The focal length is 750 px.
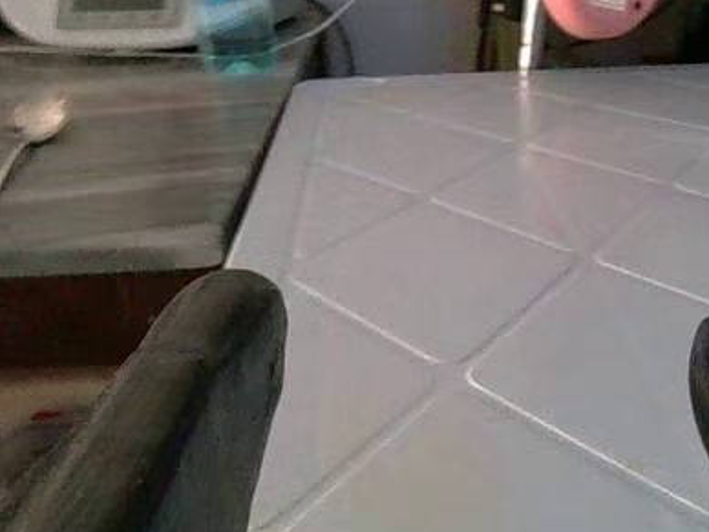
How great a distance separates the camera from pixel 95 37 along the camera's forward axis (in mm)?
745

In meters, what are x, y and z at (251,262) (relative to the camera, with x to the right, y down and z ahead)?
(-0.048, -0.002, 0.361)

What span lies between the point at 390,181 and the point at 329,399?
0.686 feet

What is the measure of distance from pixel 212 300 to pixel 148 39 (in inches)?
27.67

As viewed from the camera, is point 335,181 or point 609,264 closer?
point 609,264

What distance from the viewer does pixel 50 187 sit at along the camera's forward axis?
0.466 meters

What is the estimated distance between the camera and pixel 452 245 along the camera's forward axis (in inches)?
14.21

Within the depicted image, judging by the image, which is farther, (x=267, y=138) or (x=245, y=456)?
(x=267, y=138)

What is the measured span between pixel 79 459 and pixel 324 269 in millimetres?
283

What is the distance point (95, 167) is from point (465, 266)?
0.887 feet

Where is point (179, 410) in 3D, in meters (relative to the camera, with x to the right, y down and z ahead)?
(-0.016, 0.013, 0.069)

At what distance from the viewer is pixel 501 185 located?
42.5 centimetres

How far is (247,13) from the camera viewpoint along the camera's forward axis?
66.7 cm

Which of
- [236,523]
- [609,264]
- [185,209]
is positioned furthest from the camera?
[185,209]

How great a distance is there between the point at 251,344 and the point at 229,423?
0.012 metres

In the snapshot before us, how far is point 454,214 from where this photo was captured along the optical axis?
392 mm

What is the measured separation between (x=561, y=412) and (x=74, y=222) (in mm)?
293

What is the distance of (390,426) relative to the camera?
0.800 ft

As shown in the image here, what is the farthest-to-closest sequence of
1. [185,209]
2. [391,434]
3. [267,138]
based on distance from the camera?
[267,138], [185,209], [391,434]

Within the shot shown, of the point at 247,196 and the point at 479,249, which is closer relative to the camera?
the point at 479,249

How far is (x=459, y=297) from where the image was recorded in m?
0.315

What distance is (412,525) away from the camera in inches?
8.05

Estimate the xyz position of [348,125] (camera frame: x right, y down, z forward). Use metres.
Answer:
(-0.004, -0.104, 0.552)
